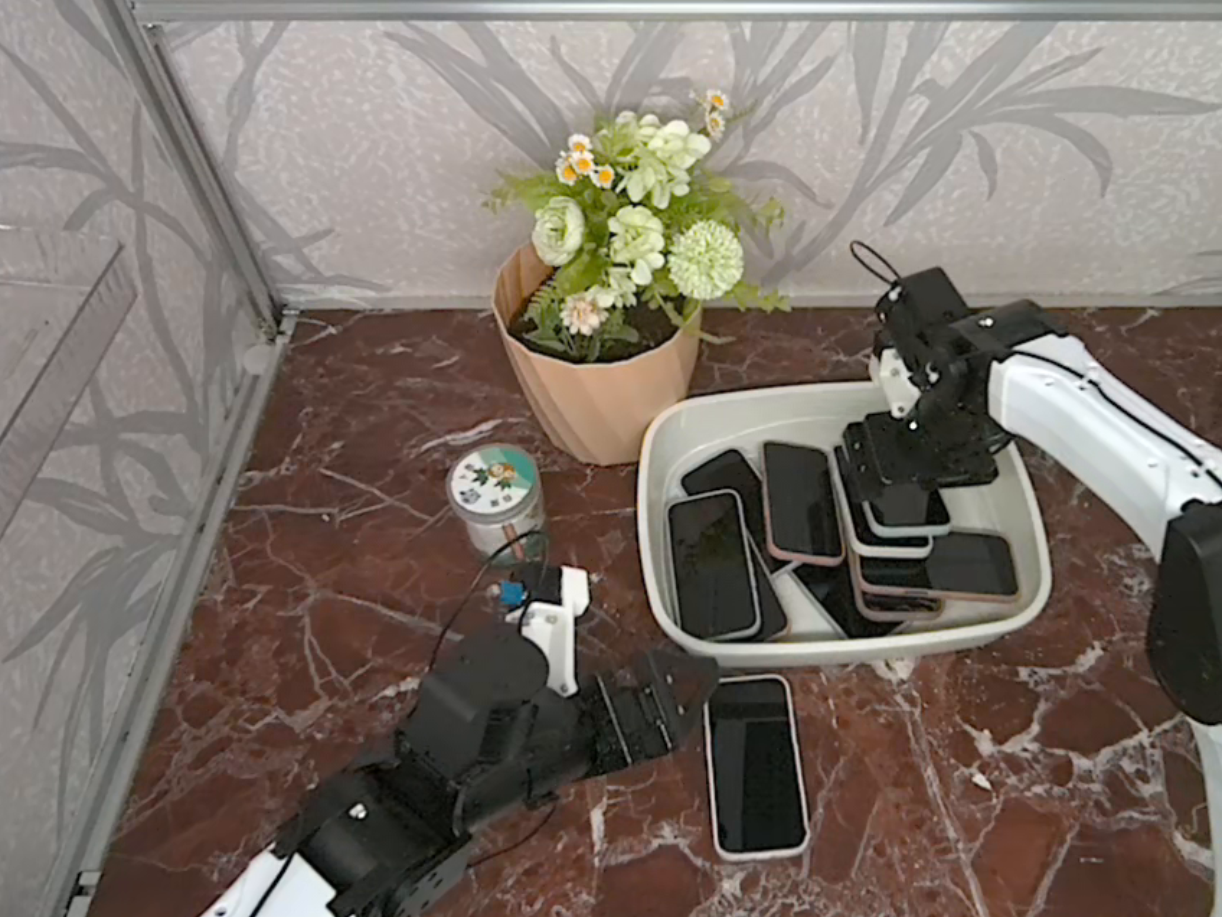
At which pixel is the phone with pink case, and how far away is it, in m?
(770, 819), 0.840 m
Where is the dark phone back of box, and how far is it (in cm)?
(728, 470), 107.5 cm
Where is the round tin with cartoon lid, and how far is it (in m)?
(496, 490), 0.965 m
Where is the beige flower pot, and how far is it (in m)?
(584, 413), 0.991 m
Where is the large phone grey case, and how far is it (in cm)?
(714, 591), 97.4 cm
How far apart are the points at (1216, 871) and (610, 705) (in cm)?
39.1
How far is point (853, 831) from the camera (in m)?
0.85
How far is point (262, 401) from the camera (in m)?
1.16
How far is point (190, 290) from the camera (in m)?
1.12
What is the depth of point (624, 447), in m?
1.04
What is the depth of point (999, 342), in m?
0.71
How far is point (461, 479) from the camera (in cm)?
97.7
